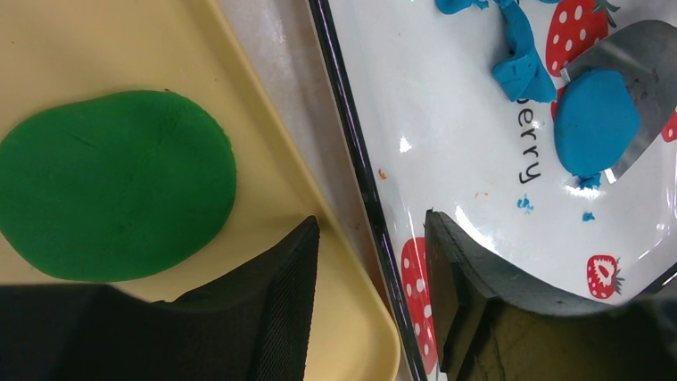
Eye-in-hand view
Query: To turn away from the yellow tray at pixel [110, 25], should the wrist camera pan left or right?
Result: Right.
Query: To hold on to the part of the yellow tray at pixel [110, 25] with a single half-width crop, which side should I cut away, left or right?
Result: Right.
